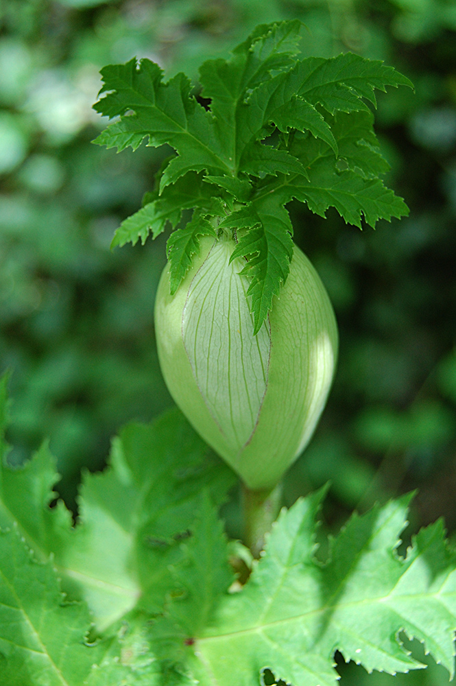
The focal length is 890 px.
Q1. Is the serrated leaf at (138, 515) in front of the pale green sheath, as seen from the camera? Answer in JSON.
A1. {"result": false}

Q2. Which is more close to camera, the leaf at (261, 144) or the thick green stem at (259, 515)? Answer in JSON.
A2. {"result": "leaf"}

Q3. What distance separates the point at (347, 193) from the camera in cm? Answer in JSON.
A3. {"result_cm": 36.5}

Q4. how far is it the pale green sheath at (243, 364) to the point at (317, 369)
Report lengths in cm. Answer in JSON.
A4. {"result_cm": 3.6}

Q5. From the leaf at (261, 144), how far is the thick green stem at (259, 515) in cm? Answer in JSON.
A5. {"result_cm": 19.0}

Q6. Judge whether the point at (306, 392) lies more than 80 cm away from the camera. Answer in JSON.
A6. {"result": false}

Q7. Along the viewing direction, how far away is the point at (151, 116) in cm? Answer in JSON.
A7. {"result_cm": 36.7}

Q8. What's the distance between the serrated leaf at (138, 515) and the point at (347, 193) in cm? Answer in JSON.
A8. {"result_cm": 21.4}

